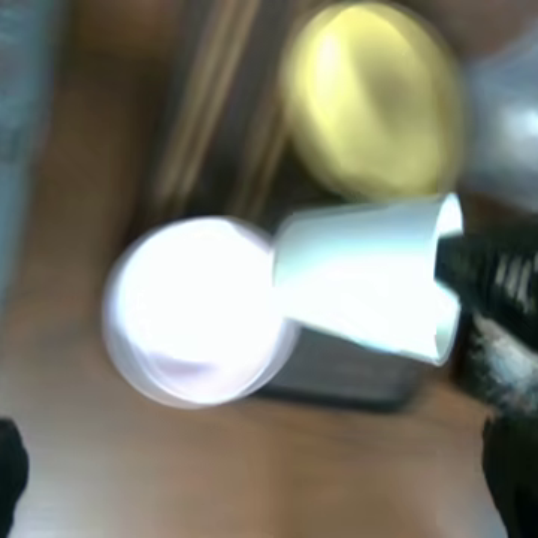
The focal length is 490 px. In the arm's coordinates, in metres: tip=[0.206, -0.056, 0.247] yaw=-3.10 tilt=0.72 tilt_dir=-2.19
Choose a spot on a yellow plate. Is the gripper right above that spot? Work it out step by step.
Yellow plate: pixel (369, 73)
Going straight down, the gripper lands at: (61, 352)
Error right in the image ~ 0.254 m
Error up in the image ~ 0.248 m
Image right, in the arm's axes = (cos(yaw), sin(yaw)) = (cos(-3.10), sin(-3.10)) = (-0.999, -0.042)
Image up, in the arm's axes = (-sin(yaw), cos(yaw)) = (0.042, -0.999)
Move = error right * image right + error up * image up = 0.254 * (-0.999, -0.042) + 0.248 * (0.042, -0.999) = (-0.243, -0.258) m
Target = tip + move = (0.206, -0.056) + (-0.243, -0.258) = (-0.037, -0.314) m
Length of the move = sqrt((-0.243)**2 + (-0.258)**2) = 0.354 m
Lined up (within 0.02 m)? 0.354 >= 0.02, so no
